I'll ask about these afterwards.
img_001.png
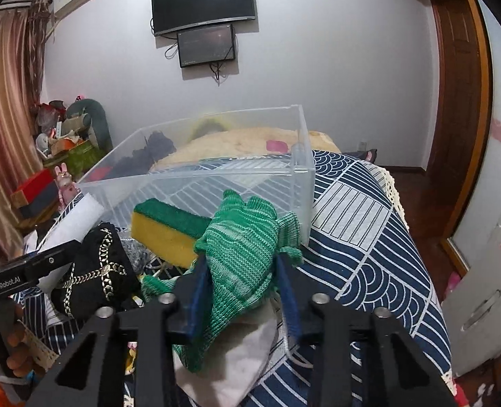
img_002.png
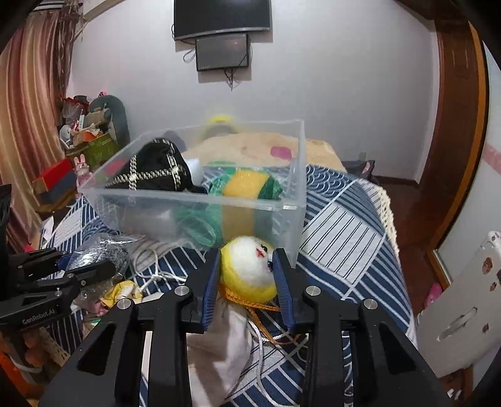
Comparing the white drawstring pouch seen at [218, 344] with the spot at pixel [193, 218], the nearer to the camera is the white drawstring pouch seen at [218, 344].
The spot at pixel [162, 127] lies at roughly 148.7 cm from the camera.
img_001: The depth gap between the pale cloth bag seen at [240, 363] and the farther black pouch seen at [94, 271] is 2.2 cm.
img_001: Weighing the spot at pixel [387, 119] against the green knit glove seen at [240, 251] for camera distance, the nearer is the green knit glove seen at [240, 251].
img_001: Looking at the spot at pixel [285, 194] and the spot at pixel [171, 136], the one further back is the spot at pixel [171, 136].
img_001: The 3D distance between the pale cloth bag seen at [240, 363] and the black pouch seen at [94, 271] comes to 11.8 cm.
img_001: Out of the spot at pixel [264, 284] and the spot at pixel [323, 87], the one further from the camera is the spot at pixel [323, 87].
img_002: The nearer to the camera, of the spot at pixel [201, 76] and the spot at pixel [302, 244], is the spot at pixel [302, 244].
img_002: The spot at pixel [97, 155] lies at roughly 119.9 cm from the camera.
